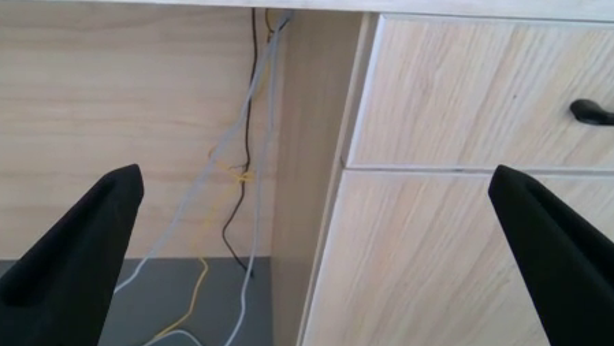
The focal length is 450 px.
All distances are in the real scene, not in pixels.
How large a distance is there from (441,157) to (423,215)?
70 mm

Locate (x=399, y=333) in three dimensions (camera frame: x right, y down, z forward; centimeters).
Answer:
(11.8, 20.8, 57.8)

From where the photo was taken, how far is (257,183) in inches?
39.32

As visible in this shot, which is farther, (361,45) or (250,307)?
(250,307)

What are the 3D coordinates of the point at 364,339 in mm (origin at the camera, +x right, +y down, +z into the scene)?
(72, 219, 579)

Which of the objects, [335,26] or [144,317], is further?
[144,317]

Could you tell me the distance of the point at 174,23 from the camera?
737 millimetres

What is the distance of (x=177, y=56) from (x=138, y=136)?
0.666 feet

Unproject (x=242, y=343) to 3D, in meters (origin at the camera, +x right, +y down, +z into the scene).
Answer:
(-0.157, 0.411, 1.047)

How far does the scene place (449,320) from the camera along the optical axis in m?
0.572

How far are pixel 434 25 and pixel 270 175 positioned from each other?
27.99 inches

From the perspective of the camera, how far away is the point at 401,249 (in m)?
0.471

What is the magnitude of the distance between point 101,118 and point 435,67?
0.718 meters

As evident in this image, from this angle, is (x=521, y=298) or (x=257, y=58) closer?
(x=521, y=298)

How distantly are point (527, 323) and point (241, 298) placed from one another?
2.289 feet

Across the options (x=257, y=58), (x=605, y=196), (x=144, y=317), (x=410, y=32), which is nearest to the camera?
(x=410, y=32)

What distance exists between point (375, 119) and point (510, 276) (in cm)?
29.4

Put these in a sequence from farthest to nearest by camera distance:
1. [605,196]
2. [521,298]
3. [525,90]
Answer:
[521,298] → [605,196] → [525,90]

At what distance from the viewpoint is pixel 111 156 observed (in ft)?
3.028

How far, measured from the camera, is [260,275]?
116.1cm

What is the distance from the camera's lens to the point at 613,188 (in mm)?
462

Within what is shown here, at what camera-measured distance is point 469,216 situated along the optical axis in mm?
454

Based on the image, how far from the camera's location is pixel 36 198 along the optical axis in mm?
994
